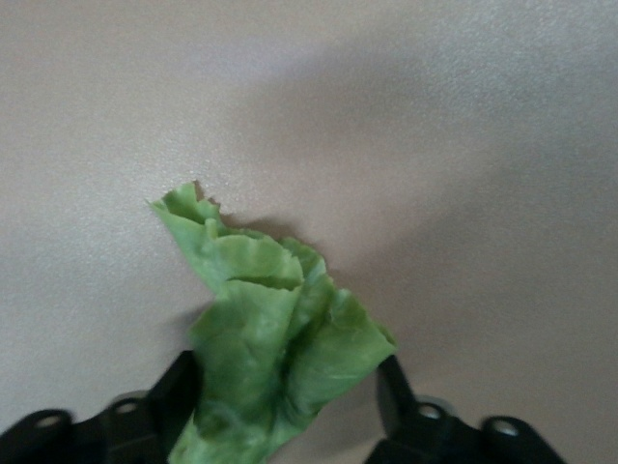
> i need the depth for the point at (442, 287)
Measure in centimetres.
Roughly 14.5 cm.
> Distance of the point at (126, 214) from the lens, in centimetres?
The depth is 14.2 cm.
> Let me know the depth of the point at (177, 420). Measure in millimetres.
Estimated at 130 mm.
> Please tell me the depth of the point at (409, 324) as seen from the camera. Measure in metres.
Estimated at 0.148 m.
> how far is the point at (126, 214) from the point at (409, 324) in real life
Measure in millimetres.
118 mm
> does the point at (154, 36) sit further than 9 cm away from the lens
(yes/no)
yes
